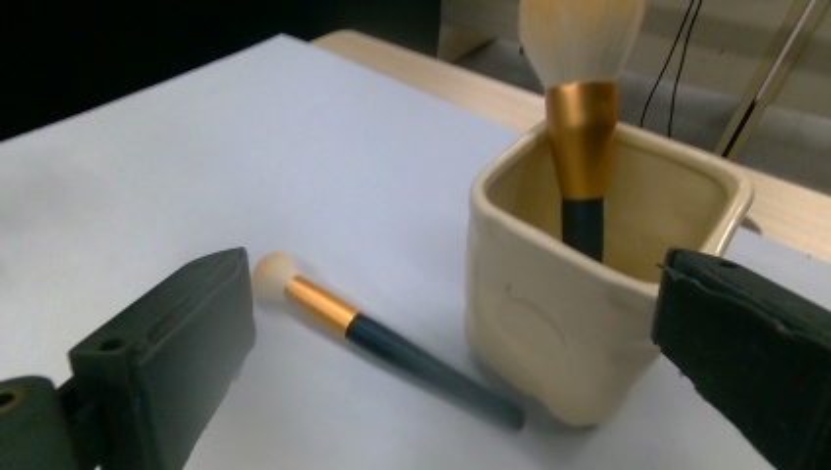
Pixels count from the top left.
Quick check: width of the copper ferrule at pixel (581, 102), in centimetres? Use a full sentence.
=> The span of the copper ferrule at pixel (581, 102) from edge to edge is 2.3 centimetres.
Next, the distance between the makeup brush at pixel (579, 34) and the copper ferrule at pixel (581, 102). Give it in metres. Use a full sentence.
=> The real-world distance between the makeup brush at pixel (579, 34) and the copper ferrule at pixel (581, 102) is approximately 0.025 metres.
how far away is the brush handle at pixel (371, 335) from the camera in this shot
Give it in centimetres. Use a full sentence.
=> From the viewpoint of this photo, the brush handle at pixel (371, 335) is 22.5 centimetres away.
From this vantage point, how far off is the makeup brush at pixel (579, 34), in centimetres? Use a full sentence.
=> The camera is separated from the makeup brush at pixel (579, 34) by 15.2 centimetres.
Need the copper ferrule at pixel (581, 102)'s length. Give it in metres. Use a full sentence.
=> The object referred to as the copper ferrule at pixel (581, 102) is roughly 0.045 metres long.
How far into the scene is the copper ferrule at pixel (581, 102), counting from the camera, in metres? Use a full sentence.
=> The camera sees the copper ferrule at pixel (581, 102) at a depth of 0.164 metres.
